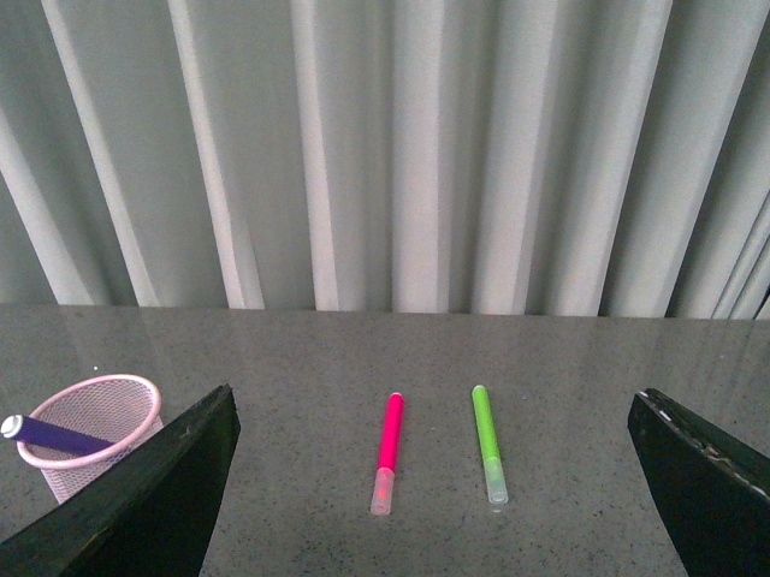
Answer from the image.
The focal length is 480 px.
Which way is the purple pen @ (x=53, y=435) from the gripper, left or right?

Left.

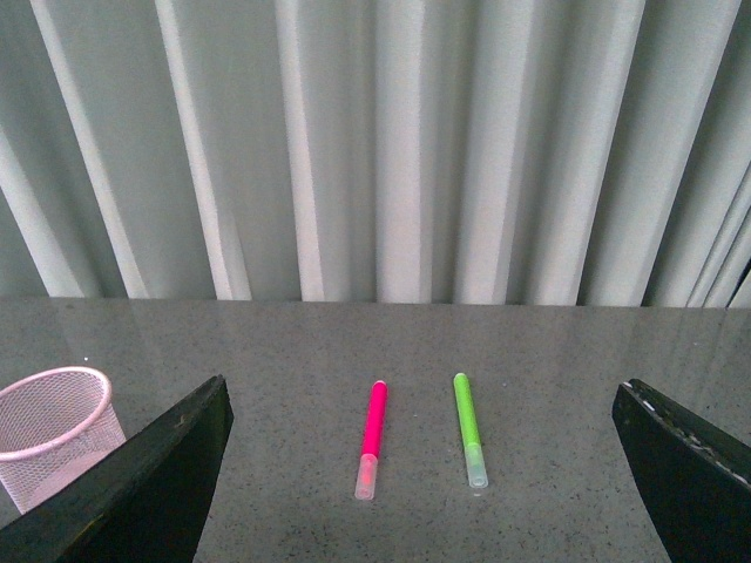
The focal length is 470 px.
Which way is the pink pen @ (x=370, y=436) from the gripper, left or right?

Left.

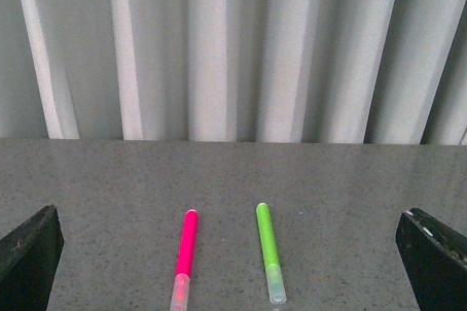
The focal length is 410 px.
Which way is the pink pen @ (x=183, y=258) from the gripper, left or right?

Left.

